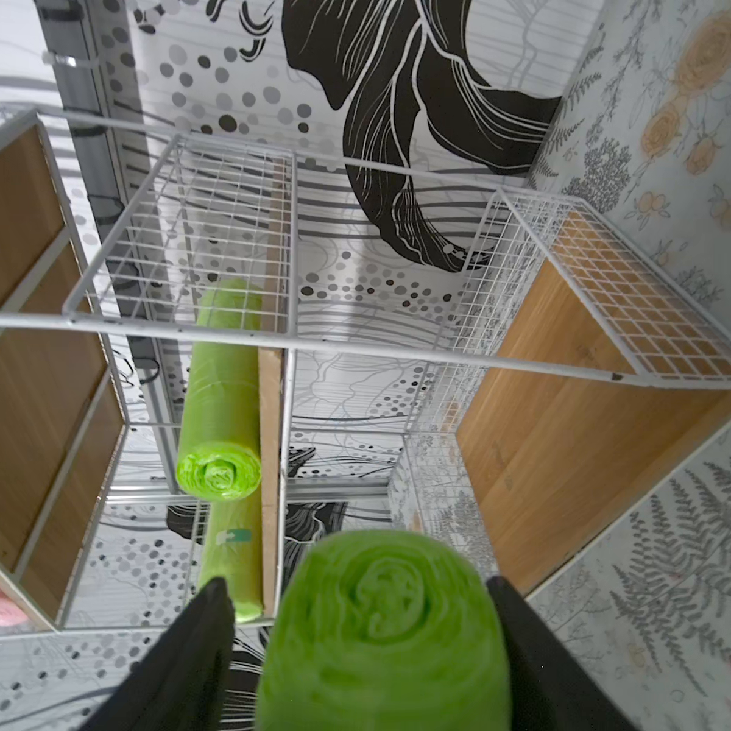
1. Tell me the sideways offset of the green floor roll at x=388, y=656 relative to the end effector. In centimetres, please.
From here, 0.5 cm right.
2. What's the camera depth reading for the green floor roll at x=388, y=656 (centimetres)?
It's about 7.0 cm away.
